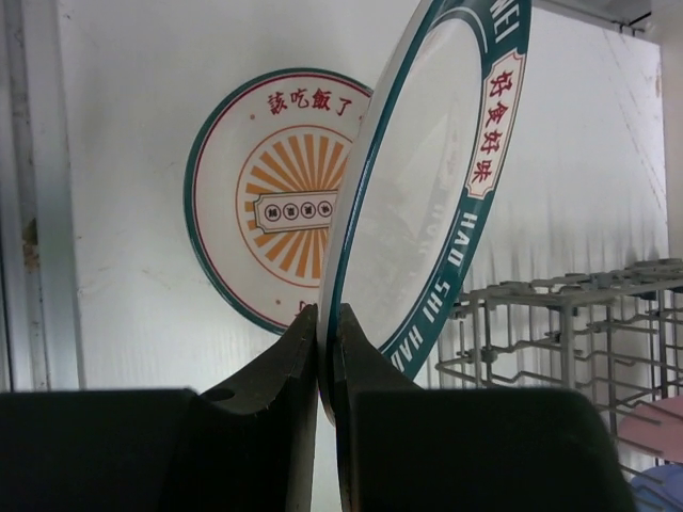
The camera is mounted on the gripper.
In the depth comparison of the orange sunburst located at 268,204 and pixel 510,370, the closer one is the orange sunburst located at 268,204.
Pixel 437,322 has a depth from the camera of 24.9 cm.
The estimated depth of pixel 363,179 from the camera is 11.3 cm.
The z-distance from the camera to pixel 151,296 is 28.3 cm.
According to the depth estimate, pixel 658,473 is 44.8 cm from the camera.
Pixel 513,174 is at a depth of 44.1 cm.
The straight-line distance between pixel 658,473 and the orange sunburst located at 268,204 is 49.6 cm.
